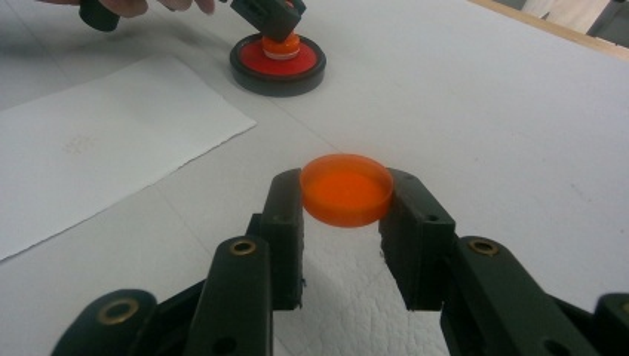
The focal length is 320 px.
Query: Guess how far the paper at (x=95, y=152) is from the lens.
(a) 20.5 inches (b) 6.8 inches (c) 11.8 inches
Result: (b)
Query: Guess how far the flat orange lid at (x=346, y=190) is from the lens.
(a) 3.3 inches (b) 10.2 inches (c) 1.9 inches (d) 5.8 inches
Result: (a)
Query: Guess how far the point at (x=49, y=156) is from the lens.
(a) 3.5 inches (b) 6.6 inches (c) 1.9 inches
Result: (b)
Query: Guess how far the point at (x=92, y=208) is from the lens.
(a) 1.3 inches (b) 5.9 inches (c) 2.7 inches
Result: (b)
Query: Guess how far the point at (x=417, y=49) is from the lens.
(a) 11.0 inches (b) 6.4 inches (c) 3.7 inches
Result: (a)
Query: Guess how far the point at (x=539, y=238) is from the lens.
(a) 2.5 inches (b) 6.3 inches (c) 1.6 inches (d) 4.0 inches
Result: (b)
